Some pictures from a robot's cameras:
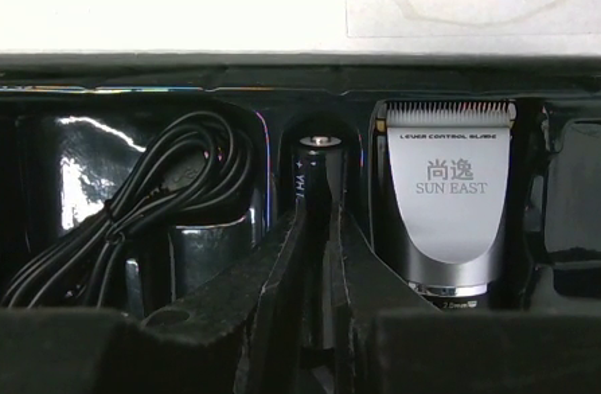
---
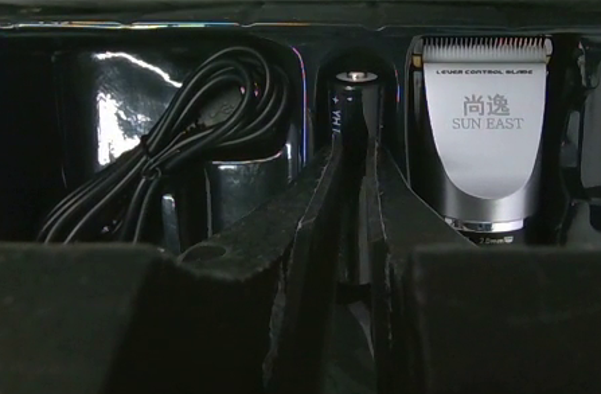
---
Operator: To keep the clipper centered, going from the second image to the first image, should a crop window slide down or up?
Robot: down
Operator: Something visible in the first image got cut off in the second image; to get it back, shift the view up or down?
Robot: up
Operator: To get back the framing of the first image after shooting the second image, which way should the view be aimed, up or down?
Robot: up
